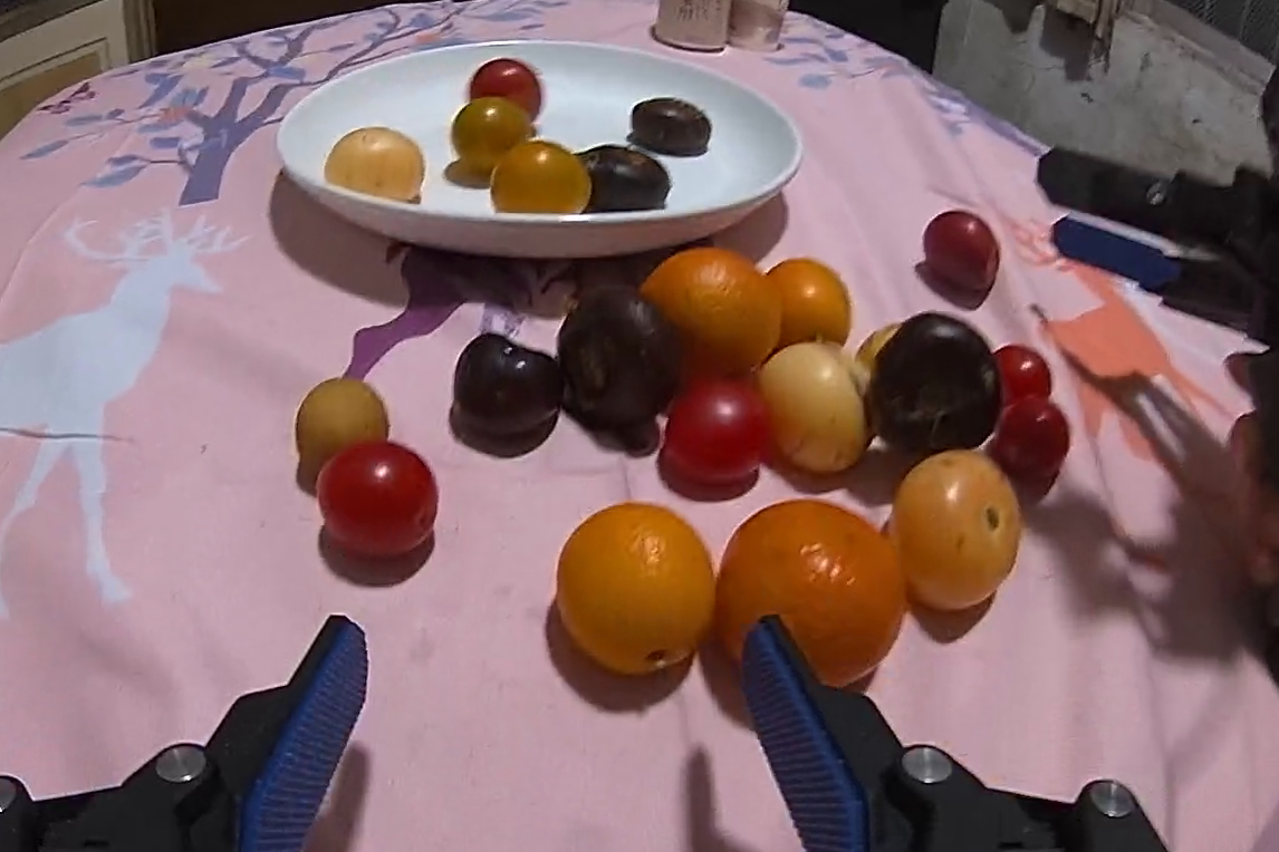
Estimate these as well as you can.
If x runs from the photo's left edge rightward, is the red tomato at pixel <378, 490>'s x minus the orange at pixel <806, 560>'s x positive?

no

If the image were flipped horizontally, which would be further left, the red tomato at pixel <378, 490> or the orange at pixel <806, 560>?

the orange

